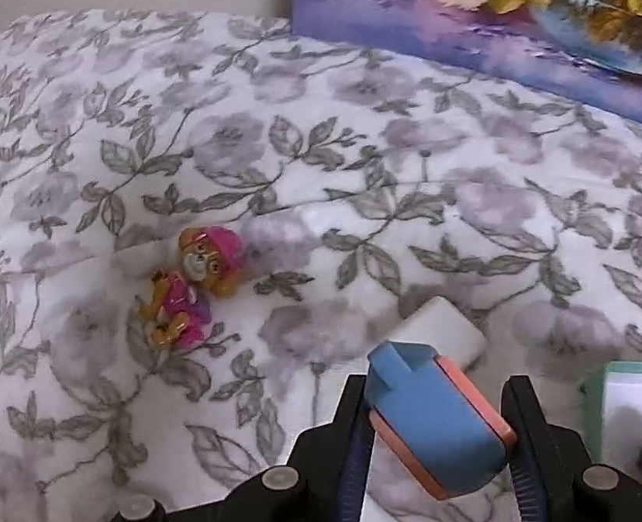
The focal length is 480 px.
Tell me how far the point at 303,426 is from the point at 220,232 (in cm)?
12.1

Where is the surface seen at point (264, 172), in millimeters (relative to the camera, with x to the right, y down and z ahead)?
(-44, -65, 349)

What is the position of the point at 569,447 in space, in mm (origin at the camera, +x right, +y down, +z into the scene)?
(46, 36, 77)

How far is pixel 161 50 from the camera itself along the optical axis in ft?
1.48

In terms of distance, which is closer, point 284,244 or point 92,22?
point 284,244

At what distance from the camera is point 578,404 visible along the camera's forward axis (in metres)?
0.24

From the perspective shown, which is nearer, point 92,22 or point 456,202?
point 456,202

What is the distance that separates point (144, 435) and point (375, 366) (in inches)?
7.90

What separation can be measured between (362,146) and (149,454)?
0.860ft

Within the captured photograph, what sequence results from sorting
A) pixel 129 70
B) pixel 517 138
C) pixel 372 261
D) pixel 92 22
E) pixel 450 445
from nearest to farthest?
1. pixel 450 445
2. pixel 372 261
3. pixel 517 138
4. pixel 129 70
5. pixel 92 22

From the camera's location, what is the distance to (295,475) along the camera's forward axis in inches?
3.05

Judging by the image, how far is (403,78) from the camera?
0.40 meters

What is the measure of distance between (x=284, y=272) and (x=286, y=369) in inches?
2.52

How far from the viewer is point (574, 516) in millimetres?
62

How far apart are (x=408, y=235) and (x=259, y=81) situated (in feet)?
0.68

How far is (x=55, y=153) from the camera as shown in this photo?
380 mm

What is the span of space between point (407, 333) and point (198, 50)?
0.36 m

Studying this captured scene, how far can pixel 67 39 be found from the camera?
492 mm

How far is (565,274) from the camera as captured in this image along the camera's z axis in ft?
0.95

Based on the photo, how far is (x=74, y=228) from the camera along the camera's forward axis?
0.33 meters

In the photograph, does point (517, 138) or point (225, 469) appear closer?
point (225, 469)

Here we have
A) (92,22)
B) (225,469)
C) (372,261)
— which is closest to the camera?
(225,469)

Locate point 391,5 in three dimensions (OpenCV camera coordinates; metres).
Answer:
(0.054, -0.237, 0.394)
